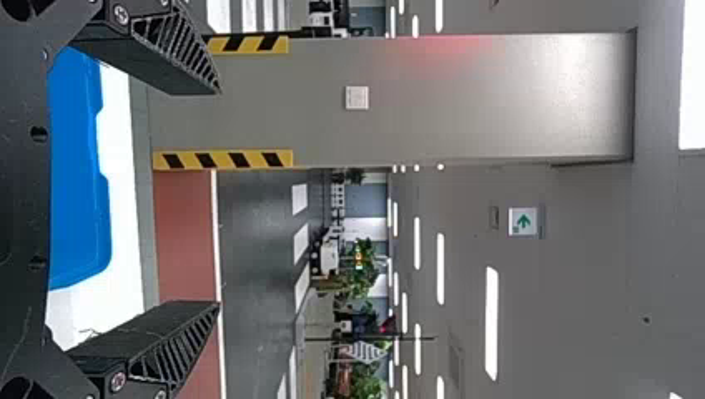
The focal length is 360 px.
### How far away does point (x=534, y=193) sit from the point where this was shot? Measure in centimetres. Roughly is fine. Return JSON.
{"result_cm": 313}

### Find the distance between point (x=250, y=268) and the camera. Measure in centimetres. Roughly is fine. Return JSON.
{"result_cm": 409}

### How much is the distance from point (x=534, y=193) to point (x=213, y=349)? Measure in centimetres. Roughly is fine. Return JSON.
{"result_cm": 306}

